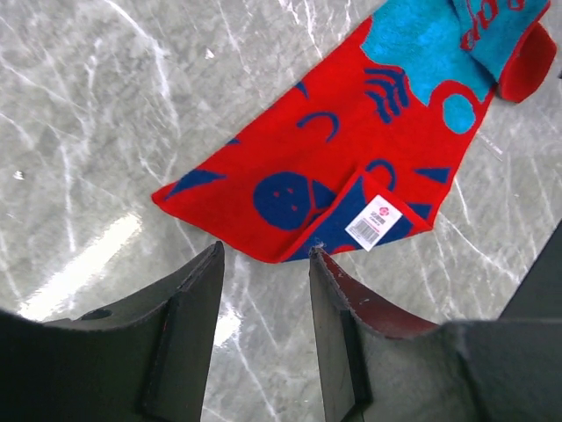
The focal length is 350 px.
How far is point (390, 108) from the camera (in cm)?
35.1
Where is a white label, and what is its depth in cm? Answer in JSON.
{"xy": [379, 215], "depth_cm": 33.1}
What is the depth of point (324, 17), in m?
0.34
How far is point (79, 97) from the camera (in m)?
0.27
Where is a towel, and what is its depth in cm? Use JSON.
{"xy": [375, 129], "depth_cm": 34.5}
